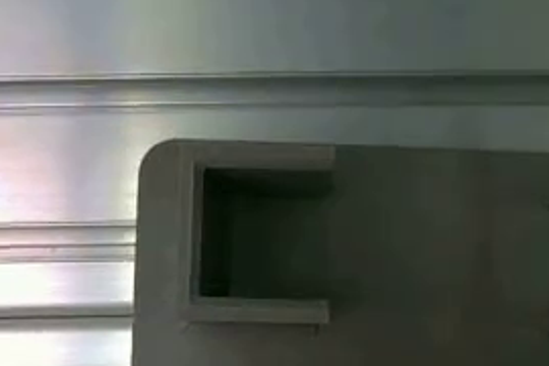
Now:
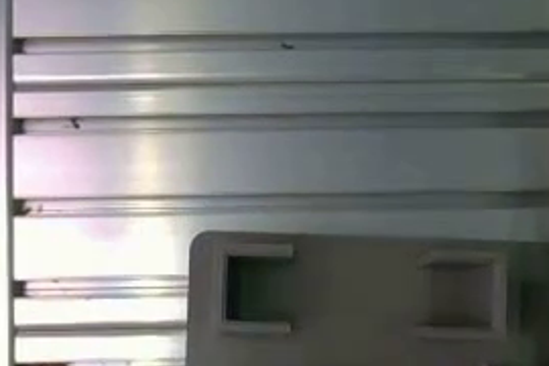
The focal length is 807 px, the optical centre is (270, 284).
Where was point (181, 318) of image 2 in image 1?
[125, 299]
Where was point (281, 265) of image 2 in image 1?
[306, 196]
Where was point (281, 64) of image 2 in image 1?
out of view
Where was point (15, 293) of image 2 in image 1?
out of view
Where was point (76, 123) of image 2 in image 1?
out of view
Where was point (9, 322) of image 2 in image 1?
out of view
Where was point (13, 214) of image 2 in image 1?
out of view
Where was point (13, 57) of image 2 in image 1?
out of view
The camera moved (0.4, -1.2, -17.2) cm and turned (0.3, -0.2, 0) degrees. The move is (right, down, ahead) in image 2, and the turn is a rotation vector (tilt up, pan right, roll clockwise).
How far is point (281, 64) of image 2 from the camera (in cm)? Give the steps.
Same point in image 1: out of view, so can't triangulate
Depth ≈ 39.5 cm
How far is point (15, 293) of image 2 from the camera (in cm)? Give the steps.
Same point in image 1: out of view, so can't triangulate
Depth ≈ 39.0 cm
